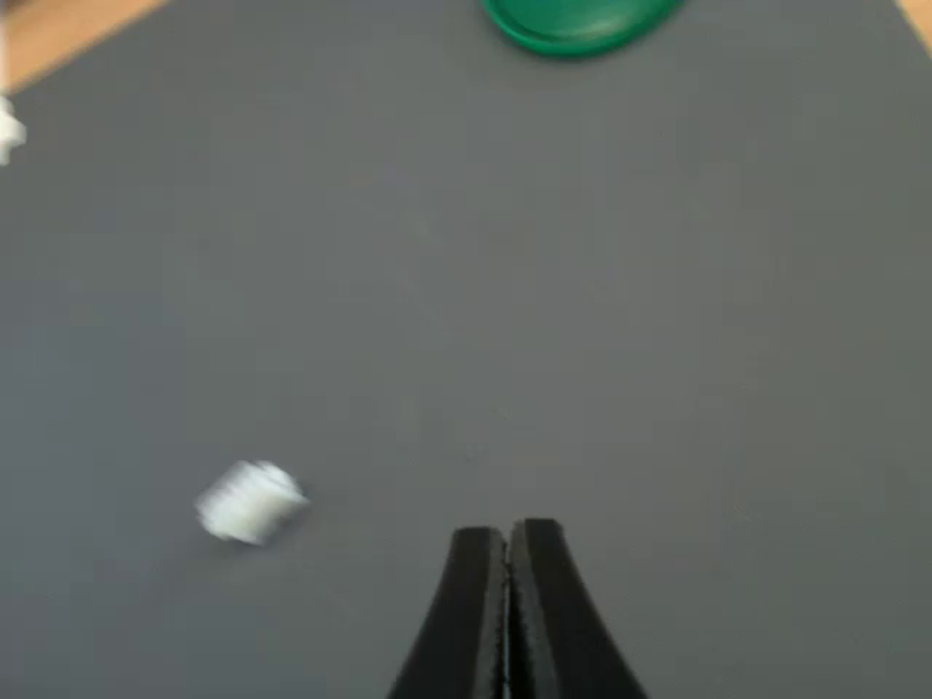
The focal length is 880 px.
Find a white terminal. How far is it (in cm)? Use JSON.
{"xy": [257, 495], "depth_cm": 30.1}
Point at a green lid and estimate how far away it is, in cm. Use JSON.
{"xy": [555, 28], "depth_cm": 31.9}
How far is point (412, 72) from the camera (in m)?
0.346
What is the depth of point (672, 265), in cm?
28.3
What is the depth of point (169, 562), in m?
0.321
